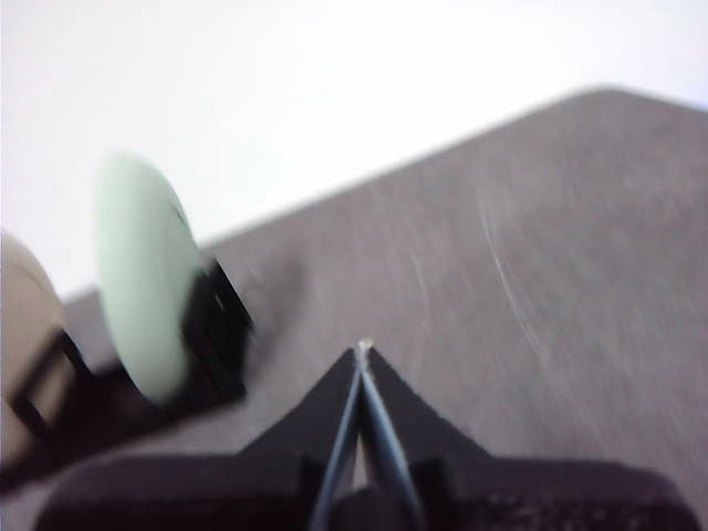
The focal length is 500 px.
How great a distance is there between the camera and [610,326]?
33.6 cm

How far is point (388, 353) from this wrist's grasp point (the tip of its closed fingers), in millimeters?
267

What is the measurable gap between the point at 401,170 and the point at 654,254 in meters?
0.44

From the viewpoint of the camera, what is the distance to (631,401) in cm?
28.3

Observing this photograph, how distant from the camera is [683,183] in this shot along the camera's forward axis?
17.83 inches

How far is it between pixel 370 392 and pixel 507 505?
0.179 feet

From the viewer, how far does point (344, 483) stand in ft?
0.32

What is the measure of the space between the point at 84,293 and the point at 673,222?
0.80 metres

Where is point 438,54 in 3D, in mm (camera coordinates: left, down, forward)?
(-104, -288, 689)

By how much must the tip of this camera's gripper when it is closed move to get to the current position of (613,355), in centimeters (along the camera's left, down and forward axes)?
(-15.7, 3.2, 18.1)

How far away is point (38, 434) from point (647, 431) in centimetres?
44.6

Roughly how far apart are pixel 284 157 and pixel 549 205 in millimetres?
394

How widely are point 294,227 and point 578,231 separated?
1.307 ft

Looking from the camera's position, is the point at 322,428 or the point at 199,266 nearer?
the point at 322,428

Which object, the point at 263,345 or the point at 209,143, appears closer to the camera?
the point at 263,345

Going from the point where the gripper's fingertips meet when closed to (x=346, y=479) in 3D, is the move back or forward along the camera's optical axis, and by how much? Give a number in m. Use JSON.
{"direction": "back", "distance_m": 0.032}

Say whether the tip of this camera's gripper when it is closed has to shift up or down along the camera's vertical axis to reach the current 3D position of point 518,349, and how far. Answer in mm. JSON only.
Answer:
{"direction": "down", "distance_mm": 34}

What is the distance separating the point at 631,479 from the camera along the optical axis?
0.183 feet

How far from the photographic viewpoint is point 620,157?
54.0 centimetres

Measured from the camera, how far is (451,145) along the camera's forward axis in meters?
0.75

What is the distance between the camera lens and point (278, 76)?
684 millimetres

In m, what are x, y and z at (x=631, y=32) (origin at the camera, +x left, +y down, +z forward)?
(-0.371, -0.321, 0.693)

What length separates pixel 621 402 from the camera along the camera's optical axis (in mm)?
285

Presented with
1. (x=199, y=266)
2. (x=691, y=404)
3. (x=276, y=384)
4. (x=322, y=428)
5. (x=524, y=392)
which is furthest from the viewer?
(x=199, y=266)

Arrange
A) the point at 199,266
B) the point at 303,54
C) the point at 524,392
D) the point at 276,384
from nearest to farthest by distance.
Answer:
the point at 524,392
the point at 276,384
the point at 199,266
the point at 303,54

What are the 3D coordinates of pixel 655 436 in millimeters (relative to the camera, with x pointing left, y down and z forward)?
(-152, 90, 260)
